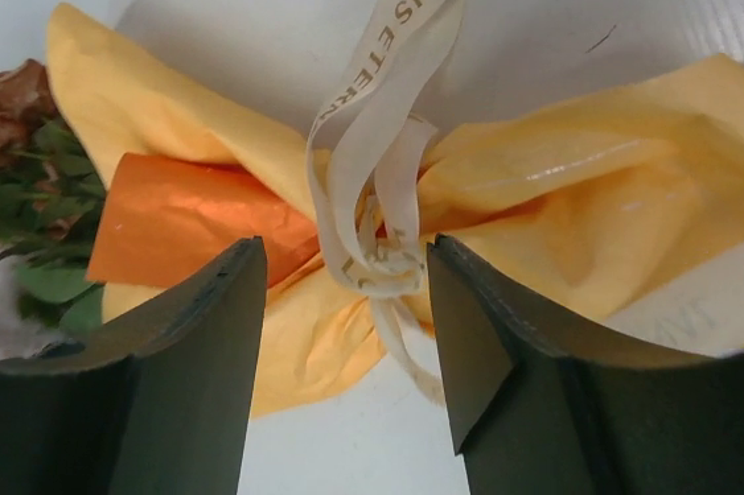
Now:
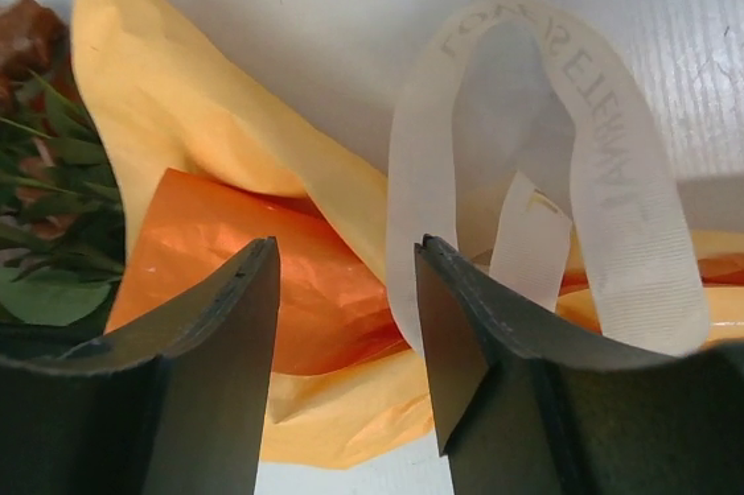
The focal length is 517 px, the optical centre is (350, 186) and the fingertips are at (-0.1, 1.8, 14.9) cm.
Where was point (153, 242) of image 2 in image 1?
[118, 206]
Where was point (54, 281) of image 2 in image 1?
[64, 268]
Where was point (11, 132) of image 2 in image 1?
[26, 162]
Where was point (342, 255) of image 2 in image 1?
[268, 197]
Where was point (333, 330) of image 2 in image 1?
[273, 262]
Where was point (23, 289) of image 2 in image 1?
[41, 276]
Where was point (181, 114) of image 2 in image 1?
[132, 109]
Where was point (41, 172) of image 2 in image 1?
[50, 186]
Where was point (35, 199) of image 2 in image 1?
[44, 207]
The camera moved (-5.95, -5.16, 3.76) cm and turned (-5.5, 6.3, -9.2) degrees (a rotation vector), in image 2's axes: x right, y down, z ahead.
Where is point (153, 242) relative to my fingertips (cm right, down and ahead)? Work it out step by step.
Match in image 1: (118, 206)
Lens distortion: small
Corrected for the turn = (118, 206) rotated by (5.5, -6.3, 9.2) degrees = (49, 112)
Disparity in y = 112 - 242 = -130 px
Pixels from centre = 112 - 186 = -74 px
Depth = (focal length * move down - pixels from centre * move ahead) / disparity = (517 * (-5.16) - (-74) * 3.76) / (-130) = (-2667.72 - (-278.24)) / (-130) = -2389.48 / (-130) = 18.4 cm
Right of the camera = (x - centre x) * depth / focal length = (153 - 350) * 18.4 / 517 = -7.0 cm
Down from the camera = (y - centre y) * depth / focal length = (242 - 186) * 18.4 / 517 = 2.0 cm
Offset = (right, down, depth) - fingertips = (-7.0, 2.0, 18.4) - (-0.1, 1.8, 14.9) = (-6.9, 0.2, 3.5) cm
Would closing now pinch that exact spot? no
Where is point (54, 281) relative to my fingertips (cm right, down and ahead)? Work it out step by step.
Match in image 1: (64, 268)
Lens distortion: small
Corrected for the turn = (64, 268) rotated by (5.5, -6.3, 9.2) degrees = (-19, 168)
Disparity in y = 168 - 281 = -113 px
Pixels from centre = 168 - 186 = -18 px
Depth = (focal length * move down - pixels from centre * move ahead) / disparity = (517 * (-5.16) - (-18) * 3.76) / (-113) = (-2667.72 - (-67.68)) / (-113) = -2600.04 / (-113) = 23.0 cm
Right of the camera: about -13.3 cm
Down from the camera: about 4.3 cm
Offset = (right, down, depth) - fingertips = (-13.3, 4.3, 23.0) - (-0.1, 1.8, 14.9) = (-13.2, 2.5, 8.1) cm
Would closing now pinch that exact spot? no
